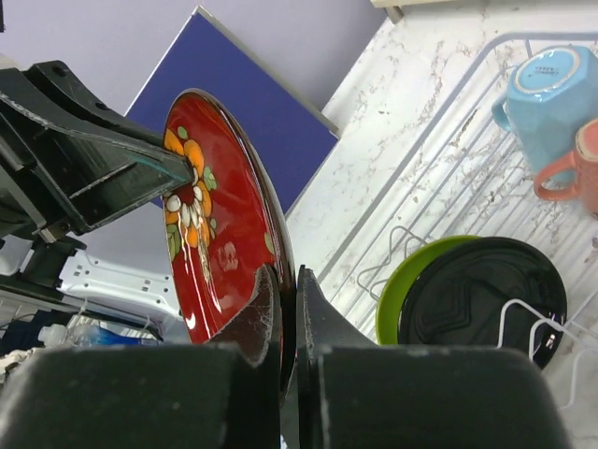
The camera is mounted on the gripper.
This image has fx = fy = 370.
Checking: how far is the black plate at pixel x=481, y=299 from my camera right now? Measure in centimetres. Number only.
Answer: 30.0
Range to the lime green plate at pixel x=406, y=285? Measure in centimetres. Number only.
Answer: 31.6
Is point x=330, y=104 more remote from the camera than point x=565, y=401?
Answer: yes
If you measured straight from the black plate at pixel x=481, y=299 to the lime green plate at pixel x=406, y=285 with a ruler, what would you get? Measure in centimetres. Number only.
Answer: 6.1
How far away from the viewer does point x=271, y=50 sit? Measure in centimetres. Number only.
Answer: 73.2
